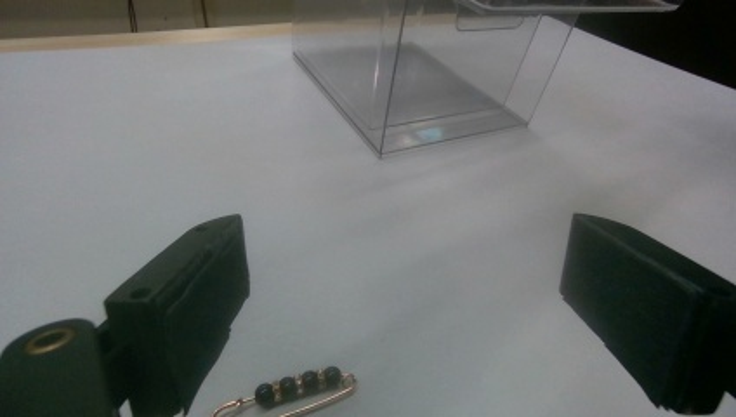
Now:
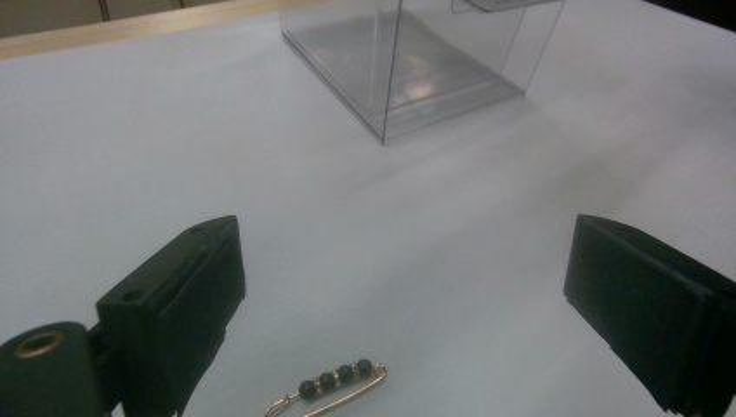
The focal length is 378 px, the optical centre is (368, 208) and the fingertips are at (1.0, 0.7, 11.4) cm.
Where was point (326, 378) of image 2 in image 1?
[287, 383]
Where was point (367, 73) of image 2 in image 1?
[369, 91]
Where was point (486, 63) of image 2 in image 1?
[491, 94]
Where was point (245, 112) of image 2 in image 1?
[246, 117]
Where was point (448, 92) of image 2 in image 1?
[450, 116]
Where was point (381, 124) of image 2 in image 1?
[379, 139]
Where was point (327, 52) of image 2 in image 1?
[335, 73]
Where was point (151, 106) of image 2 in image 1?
[154, 105]
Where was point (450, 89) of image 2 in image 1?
[452, 114]
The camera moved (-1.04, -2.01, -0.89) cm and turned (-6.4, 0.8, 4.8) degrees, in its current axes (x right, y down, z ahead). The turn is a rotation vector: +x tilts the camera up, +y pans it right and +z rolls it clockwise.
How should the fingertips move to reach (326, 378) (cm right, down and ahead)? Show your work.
Match in image 1: (287, 383)
Lens distortion: small
Without the rotation = (287, 383) rotated by (6.4, -0.8, -4.8) degrees = (298, 340)
Parallax in y = 340 - 378 = -38 px
Pixels from centre = 340 - 208 = 132 px
Depth = (focal length * move down - pixels from centre * move ahead) / parallax = (378 * (-2.01) - 132 * (-0.89)) / (-38) = (-759.78 - (-117.48)) / (-38) = -642.3 / (-38) = 16.9 cm
Right of the camera = (x - centre x) * depth / focal length = (326 - 368) * 16.9 / 378 = -1.9 cm
Down from the camera = (y - centre y) * depth / focal length = (378 - 208) * 16.9 / 378 = 7.6 cm
Offset = (right, down, depth) - fingertips = (-1.9, 7.6, 16.9) - (1.0, 0.7, 11.4) = (-2.9, 6.9, 5.5) cm
Would the fingertips close on that exact spot? no
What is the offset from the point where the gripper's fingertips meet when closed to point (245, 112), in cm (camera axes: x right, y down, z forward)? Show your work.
Match in image 1: (246, 117)
Lens distortion: small
Without the rotation = (246, 117) rotated by (6.4, -0.8, -4.8) degrees = (227, 82)
Parallax in y = 82 - 112 = -30 px
Pixels from centre = 82 - 208 = -126 px
Depth = (focal length * move down - pixels from centre * move ahead) / parallax = (378 * (-2.01) - (-126) * (-0.89)) / (-30) = (-759.78 - 112.14) / (-30) = -871.92 / (-30) = 29.1 cm
Right of the camera = (x - centre x) * depth / focal length = (245 - 368) * 29.1 / 378 = -9.5 cm
Down from the camera = (y - centre y) * depth / focal length = (112 - 208) * 29.1 / 378 = -7.4 cm
Offset = (right, down, depth) - fingertips = (-9.5, -7.4, 29.1) - (1.0, 0.7, 11.4) = (-10.5, -8.1, 17.7) cm
Would the fingertips close on that exact spot? no
